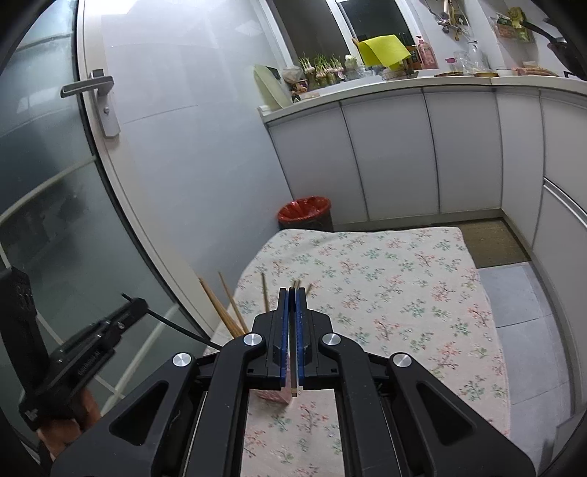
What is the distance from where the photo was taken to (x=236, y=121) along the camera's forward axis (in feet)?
2.803

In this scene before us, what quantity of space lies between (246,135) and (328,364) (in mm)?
1014

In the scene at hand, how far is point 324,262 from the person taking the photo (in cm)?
61.3

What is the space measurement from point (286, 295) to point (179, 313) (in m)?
0.439

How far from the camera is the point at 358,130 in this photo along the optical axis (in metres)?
0.930

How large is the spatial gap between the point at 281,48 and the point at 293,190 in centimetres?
121.4

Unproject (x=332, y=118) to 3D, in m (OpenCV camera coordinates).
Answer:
(0.181, -0.567, 0.939)

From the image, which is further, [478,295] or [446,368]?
[478,295]

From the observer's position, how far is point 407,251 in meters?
0.535

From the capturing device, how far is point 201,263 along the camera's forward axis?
2.187 feet

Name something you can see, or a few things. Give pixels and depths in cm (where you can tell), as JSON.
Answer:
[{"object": "holder", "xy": [273, 396], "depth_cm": 30.6}, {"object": "thin flat stick", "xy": [294, 382]}]

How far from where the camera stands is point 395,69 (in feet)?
3.188

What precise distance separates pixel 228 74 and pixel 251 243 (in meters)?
0.785

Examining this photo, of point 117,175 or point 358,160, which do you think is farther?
point 358,160

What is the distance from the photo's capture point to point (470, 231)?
0.910 meters

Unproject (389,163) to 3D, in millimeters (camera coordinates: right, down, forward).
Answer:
(455, -363, 965)

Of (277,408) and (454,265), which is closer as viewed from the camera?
(277,408)

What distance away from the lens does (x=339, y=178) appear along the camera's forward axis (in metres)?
1.100
